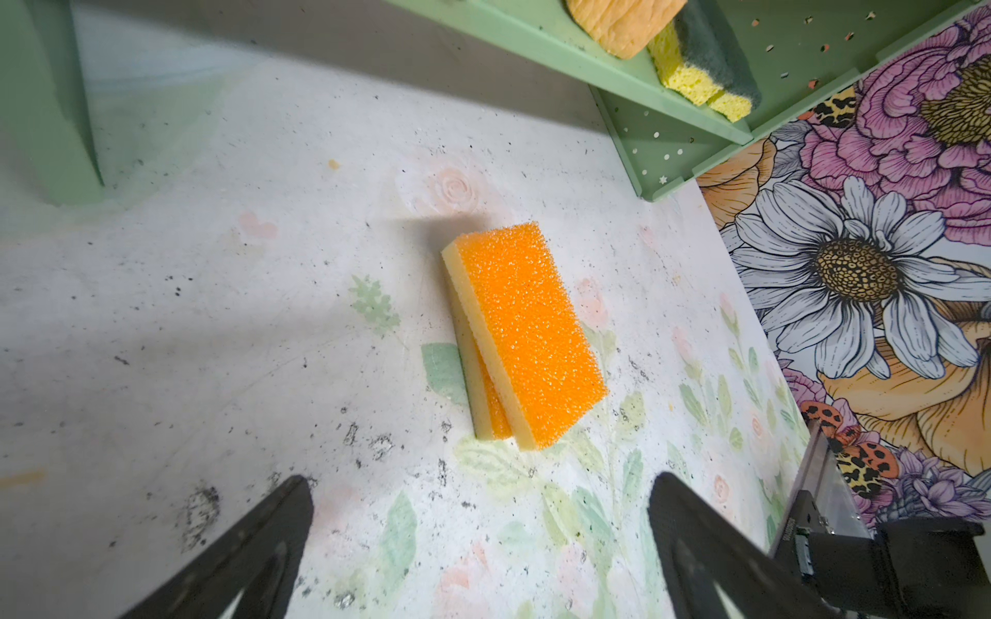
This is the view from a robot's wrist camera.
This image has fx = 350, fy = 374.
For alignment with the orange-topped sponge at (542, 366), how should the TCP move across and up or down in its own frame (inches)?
Move the gripper 1.4 inches to the right and 1.2 inches down.

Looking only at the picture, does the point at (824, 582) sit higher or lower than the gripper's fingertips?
The point at (824, 582) is lower in the picture.

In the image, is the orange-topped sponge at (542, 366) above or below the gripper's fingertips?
In the image, the orange-topped sponge at (542, 366) is above the gripper's fingertips.

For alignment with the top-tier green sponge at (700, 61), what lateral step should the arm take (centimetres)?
That's 12.9 centimetres to the right.

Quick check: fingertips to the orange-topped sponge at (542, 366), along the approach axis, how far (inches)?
Roughly 3.8 inches ahead of the tips.

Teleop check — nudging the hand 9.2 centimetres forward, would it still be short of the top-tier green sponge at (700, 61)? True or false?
true

